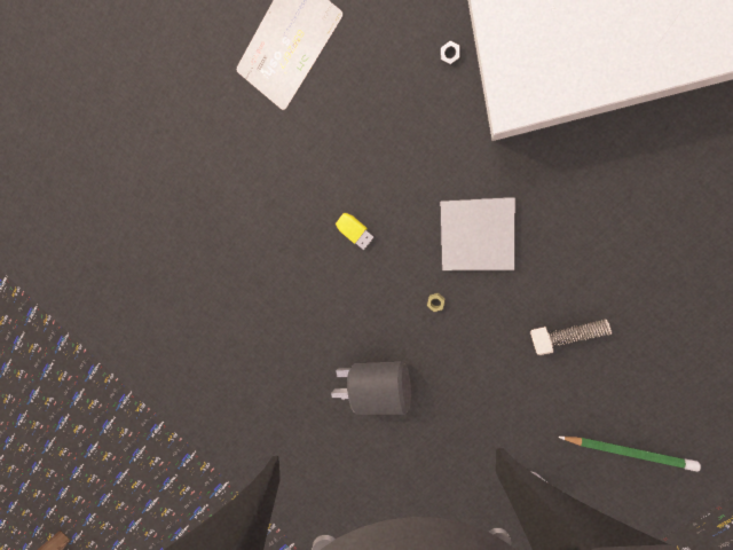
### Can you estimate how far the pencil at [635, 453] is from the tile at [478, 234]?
0.213 m.

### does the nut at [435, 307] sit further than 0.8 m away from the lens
Nope.

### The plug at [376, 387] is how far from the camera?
0.346 m.

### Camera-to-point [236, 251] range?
0.393 m.

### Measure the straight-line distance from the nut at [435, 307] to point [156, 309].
0.287 m.

